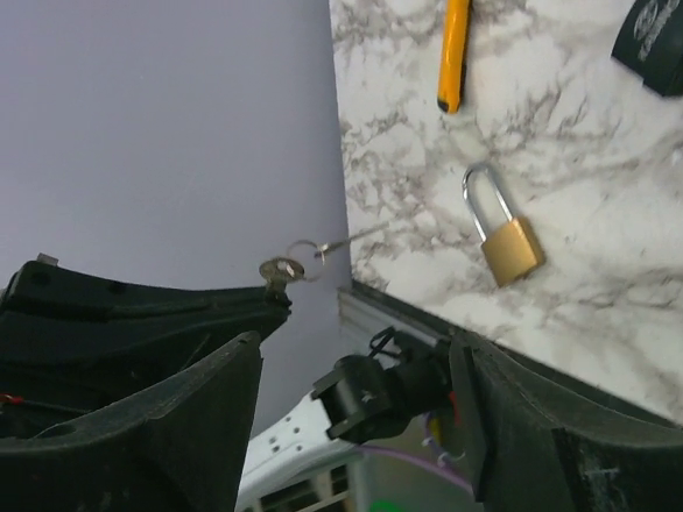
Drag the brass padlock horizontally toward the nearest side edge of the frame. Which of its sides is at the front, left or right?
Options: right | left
right

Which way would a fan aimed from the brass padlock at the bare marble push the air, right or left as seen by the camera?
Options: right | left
right

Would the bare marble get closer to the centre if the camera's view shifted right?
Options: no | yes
yes

